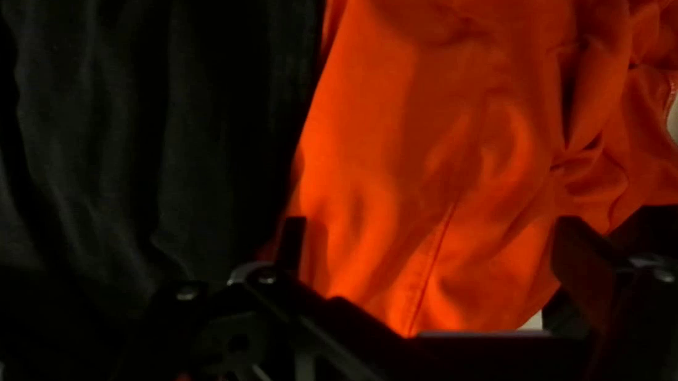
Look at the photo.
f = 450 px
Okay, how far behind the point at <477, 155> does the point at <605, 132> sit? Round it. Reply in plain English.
The camera's distance to the point at <605, 132> is greater than its distance to the point at <477, 155> by 3 inches.
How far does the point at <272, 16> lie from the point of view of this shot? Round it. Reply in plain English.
Along the camera's viewing axis, the point at <272, 16> is 8 inches out.
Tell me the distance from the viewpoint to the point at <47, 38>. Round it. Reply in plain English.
From the lens, the point at <47, 38> is about 8 inches away.
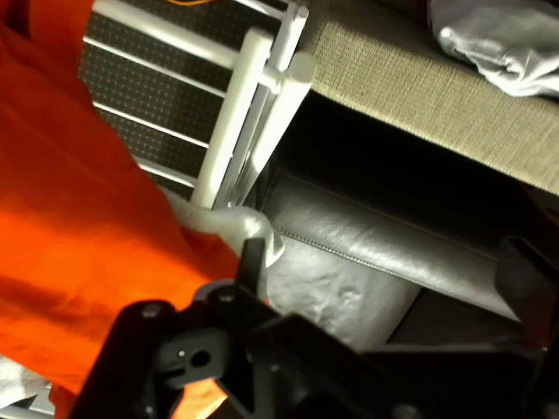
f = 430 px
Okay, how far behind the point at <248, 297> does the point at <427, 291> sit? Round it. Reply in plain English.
The camera's distance to the point at <427, 291> is greater than its distance to the point at <248, 297> by 37 inches.
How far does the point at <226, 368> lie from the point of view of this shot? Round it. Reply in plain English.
Along the camera's viewing axis, the point at <226, 368> is 5 inches out.
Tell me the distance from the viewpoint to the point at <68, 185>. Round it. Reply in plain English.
From the lens, the point at <68, 185> is about 8 inches away.
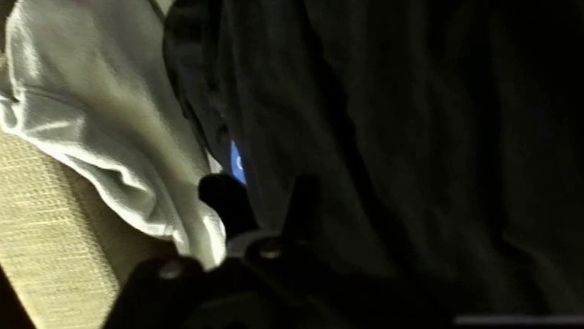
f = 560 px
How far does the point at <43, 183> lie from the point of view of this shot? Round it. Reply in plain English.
Along the camera's viewing axis, the point at <43, 183> is 20 inches out.
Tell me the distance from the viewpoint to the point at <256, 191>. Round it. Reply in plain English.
From the lens, the point at <256, 191> is about 14 inches away.
